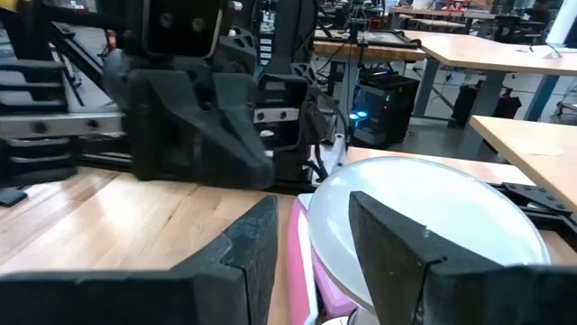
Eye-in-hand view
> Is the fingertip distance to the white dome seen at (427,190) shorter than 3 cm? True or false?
false
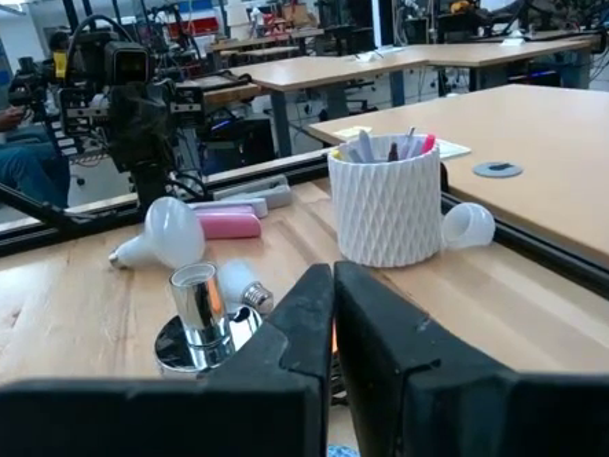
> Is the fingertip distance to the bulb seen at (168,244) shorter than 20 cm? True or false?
false
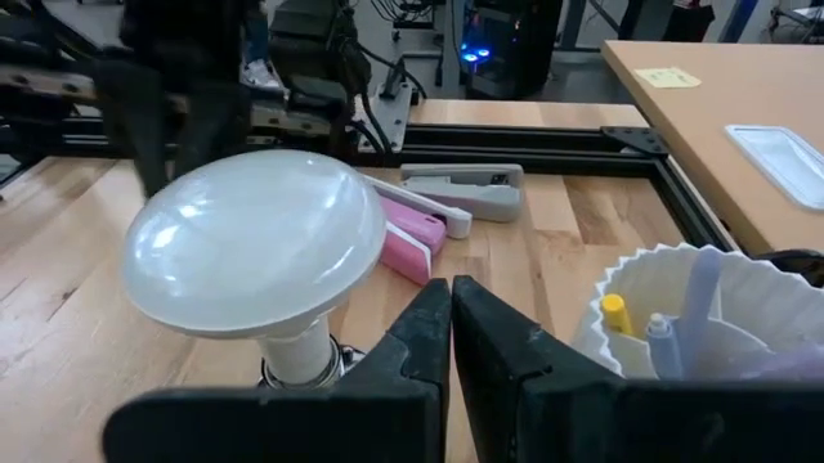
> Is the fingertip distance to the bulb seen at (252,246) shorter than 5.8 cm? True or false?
false
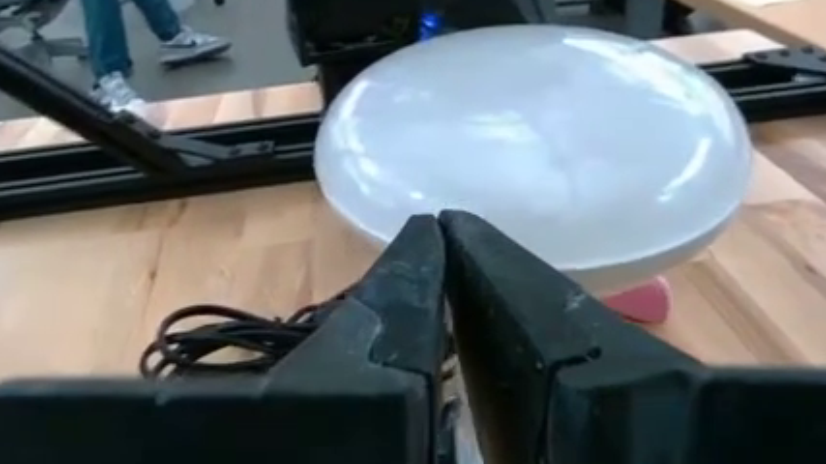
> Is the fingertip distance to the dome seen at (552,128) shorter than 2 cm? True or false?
false
